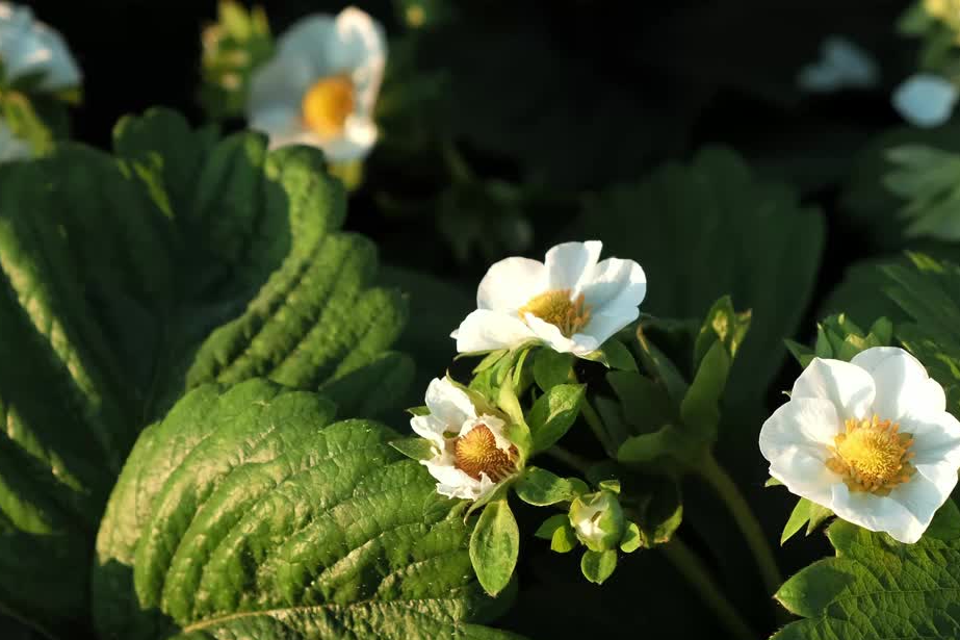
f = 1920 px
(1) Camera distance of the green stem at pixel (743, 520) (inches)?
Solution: In camera coordinates, the green stem at pixel (743, 520) has a depth of 11.0 in.
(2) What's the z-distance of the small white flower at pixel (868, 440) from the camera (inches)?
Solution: The distance between the camera and the small white flower at pixel (868, 440) comes out to 9.8 in.
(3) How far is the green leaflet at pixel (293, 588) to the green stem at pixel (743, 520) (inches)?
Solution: Straight-line distance, the green leaflet at pixel (293, 588) to the green stem at pixel (743, 520): 2.6 in.
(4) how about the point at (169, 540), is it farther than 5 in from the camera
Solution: Yes.
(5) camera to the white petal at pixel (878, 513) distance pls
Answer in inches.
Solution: The white petal at pixel (878, 513) is at a depth of 9.6 in.
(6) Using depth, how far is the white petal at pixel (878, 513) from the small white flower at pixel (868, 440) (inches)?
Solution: The white petal at pixel (878, 513) and the small white flower at pixel (868, 440) are 0.4 in apart.
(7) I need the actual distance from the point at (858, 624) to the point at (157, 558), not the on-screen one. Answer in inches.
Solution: distance from the point at (858, 624) to the point at (157, 558) is roughly 4.0 in
